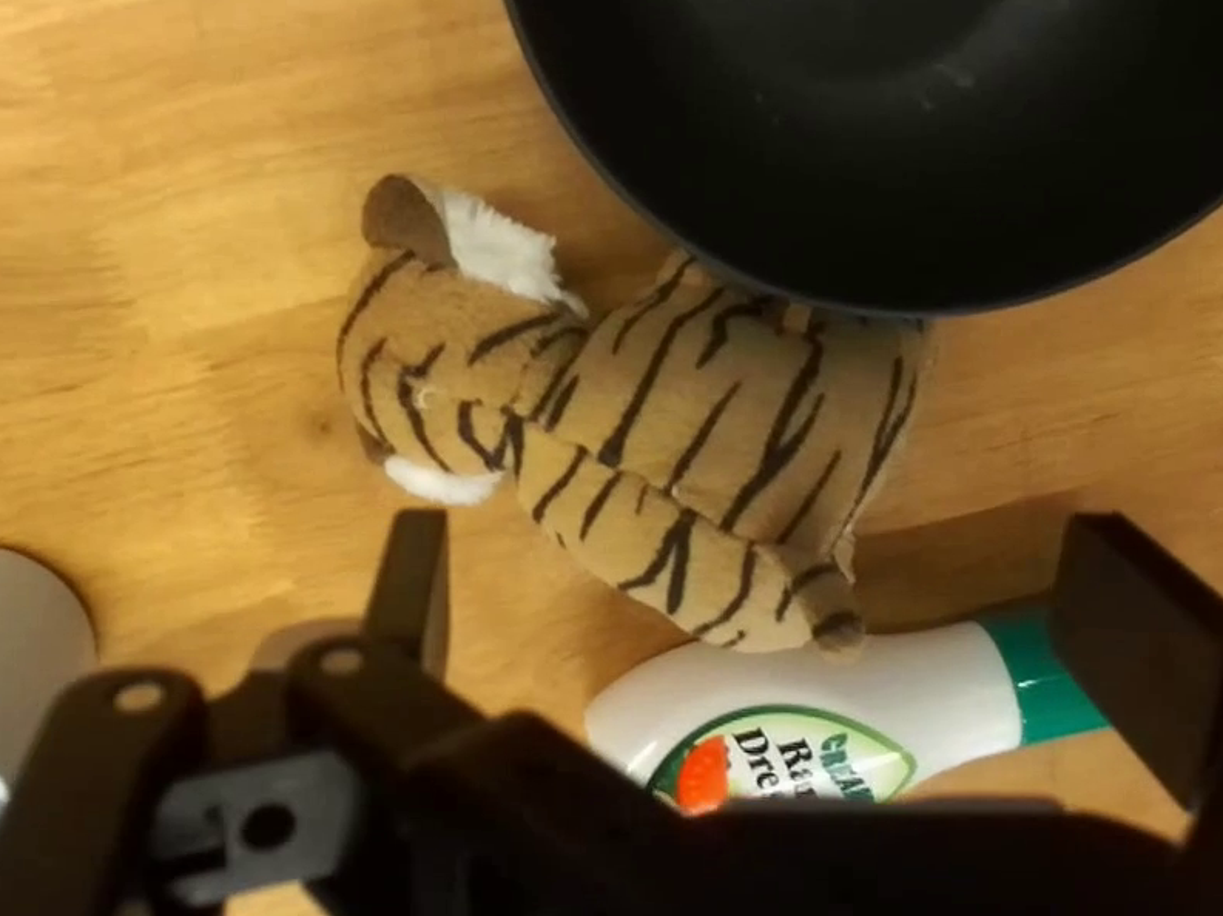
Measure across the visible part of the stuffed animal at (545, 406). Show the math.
Physical size ≈ 11.7 cm
Edges: (337, 347), (872, 499)
Apparent size = √((872 − 337)² + (499 − 347)²) = 556 px
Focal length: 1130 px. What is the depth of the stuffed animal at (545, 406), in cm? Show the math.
Distance from the camera = focal length × physical size ÷ apparent size = 1130 × 11.7 ÷ 556 = 23.8 cm
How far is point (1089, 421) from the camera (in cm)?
30.4
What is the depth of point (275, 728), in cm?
11.2
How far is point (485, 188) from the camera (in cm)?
27.8
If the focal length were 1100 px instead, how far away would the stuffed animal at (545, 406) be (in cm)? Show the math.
Distance from the camera = focal length × physical size ÷ apparent size = 1100 × 11.7 ÷ 556 = 23.1 cm
